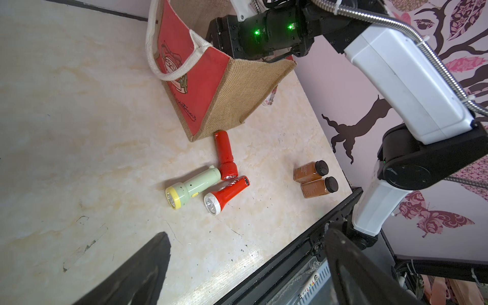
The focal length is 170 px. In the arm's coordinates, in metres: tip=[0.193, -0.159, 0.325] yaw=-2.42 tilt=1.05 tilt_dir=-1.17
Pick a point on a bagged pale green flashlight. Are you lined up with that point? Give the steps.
Bagged pale green flashlight: pixel (180, 192)
Spot straight below the gripper: (170, 245)
Error right in the image ≈ -0.004 m
Error up in the image ≈ 0.088 m
Image right, in the arm's axes = (cos(yaw), sin(yaw)) = (cos(-2.42), sin(-2.42)) = (-0.751, -0.661)
Image up, in the arm's axes = (-sin(yaw), cos(yaw)) = (0.661, -0.751)
Move = error right * image right + error up * image up = -0.004 * (-0.751, -0.661) + 0.088 * (0.661, -0.751) = (0.061, -0.063) m
Goal = tip + move = (0.193, -0.159) + (0.061, -0.063) = (0.254, -0.222) m
Distance to move = sqrt(0.061^2 + (-0.063)^2) = 0.088 m
Lined up (within 0.02 m)? 0.088 >= 0.02, so no
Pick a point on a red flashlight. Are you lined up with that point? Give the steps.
Red flashlight: pixel (227, 167)
Spot straight below the gripper: (170, 245)
Error right in the image ≈ 0.098 m
Error up in the image ≈ 0.158 m
Image right, in the arm's axes = (cos(yaw), sin(yaw)) = (cos(-2.42), sin(-2.42)) = (-0.751, -0.661)
Image up, in the arm's axes = (-sin(yaw), cos(yaw)) = (0.661, -0.751)
Move = error right * image right + error up * image up = 0.098 * (-0.751, -0.661) + 0.158 * (0.661, -0.751) = (0.031, -0.183) m
Goal = tip + move = (0.193, -0.159) + (0.031, -0.183) = (0.224, -0.342) m
Distance to move = sqrt(0.031^2 + (-0.183)^2) = 0.186 m
Lined up (within 0.02 m)? 0.186 >= 0.02, so no
